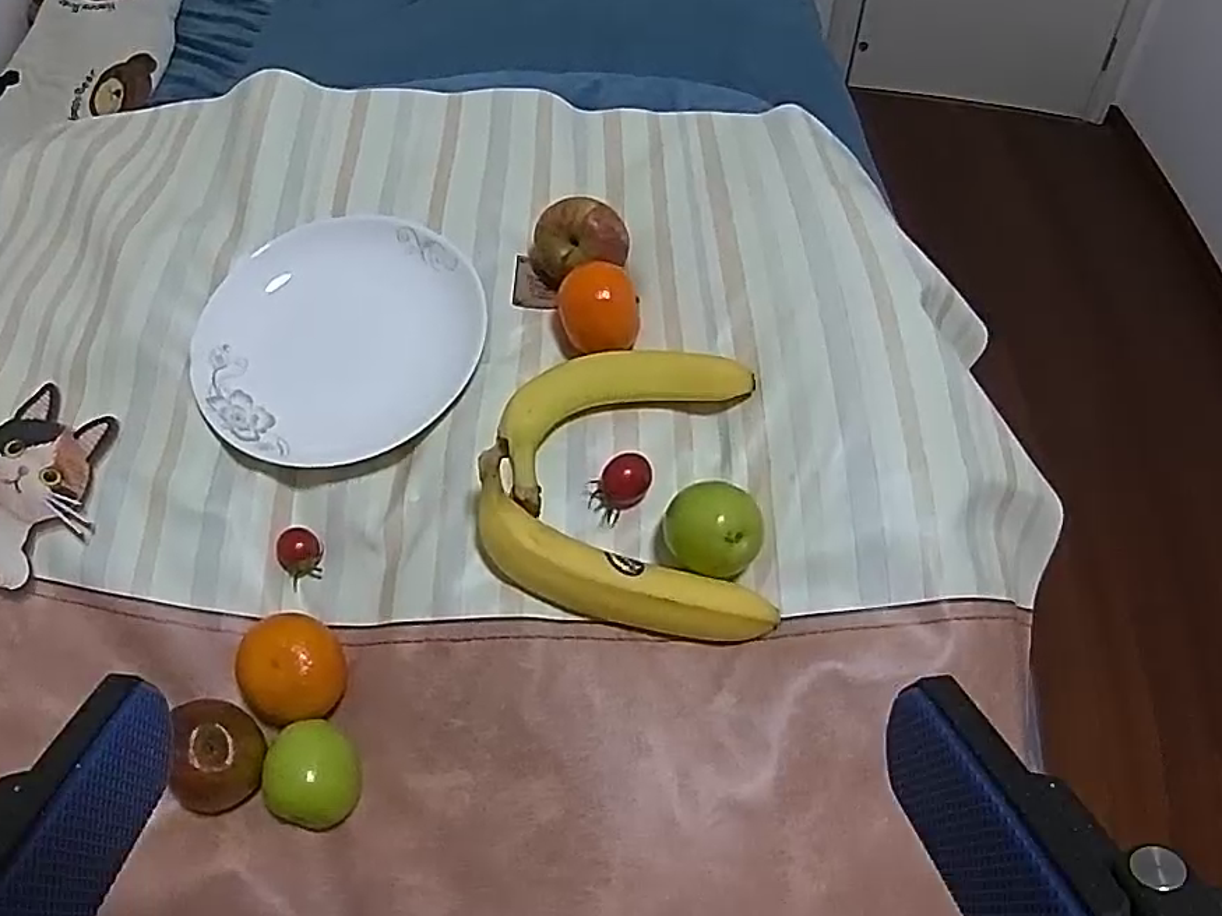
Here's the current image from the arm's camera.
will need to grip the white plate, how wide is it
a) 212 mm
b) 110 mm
a

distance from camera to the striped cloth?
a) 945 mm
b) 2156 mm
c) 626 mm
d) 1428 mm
c

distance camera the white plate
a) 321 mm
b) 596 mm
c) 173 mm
b

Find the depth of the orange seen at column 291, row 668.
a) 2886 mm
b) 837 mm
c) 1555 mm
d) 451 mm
d

